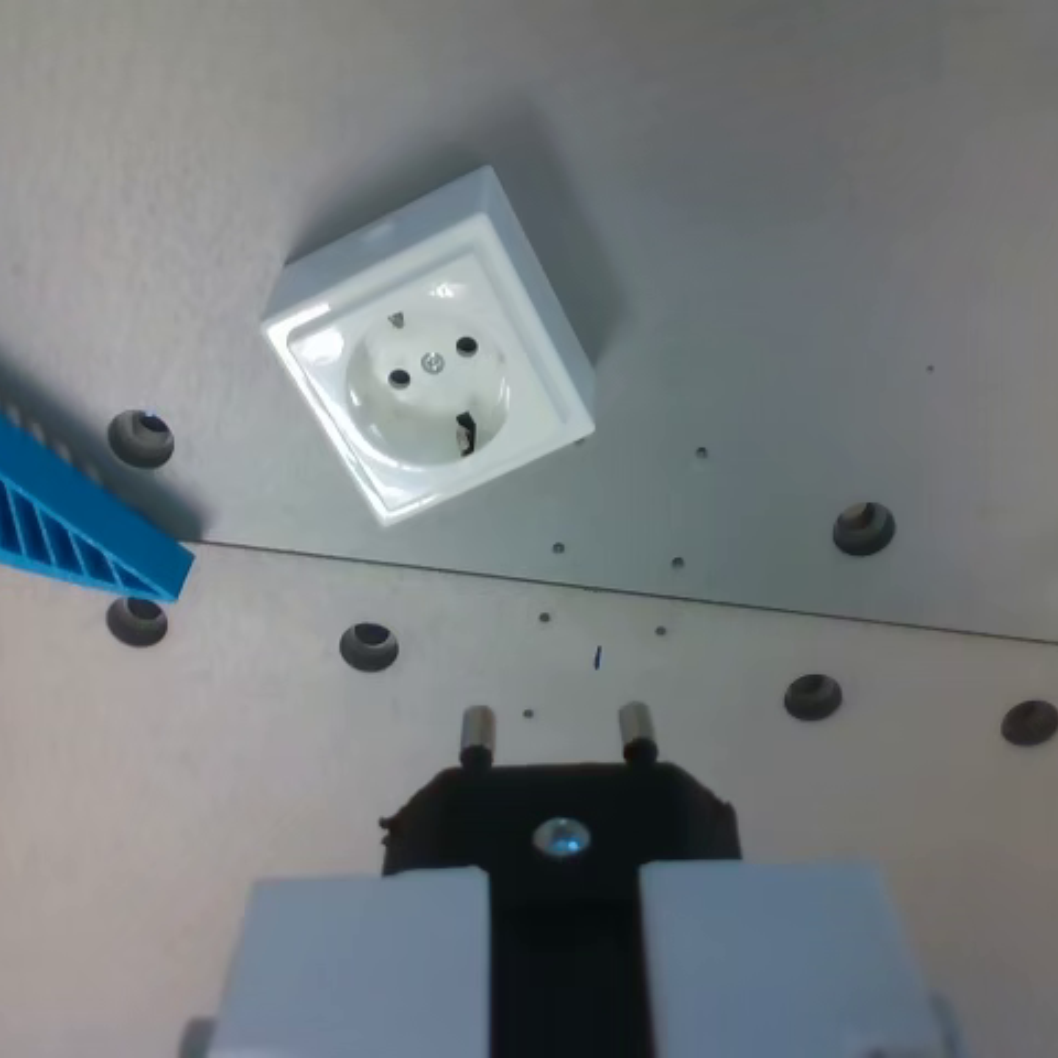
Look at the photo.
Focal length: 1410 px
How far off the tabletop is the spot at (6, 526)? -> Its height is 2.5 centimetres.
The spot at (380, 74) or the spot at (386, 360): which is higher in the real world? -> The spot at (386, 360) is higher.
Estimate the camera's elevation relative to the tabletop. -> It's 34.8 centimetres up.
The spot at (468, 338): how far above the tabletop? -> Its height is 3.1 centimetres.
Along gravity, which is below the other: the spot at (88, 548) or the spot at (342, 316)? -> The spot at (88, 548) is lower.
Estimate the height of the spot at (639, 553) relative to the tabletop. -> Its height is 0.0 centimetres.
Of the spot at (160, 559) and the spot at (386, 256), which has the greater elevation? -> It's the spot at (386, 256).
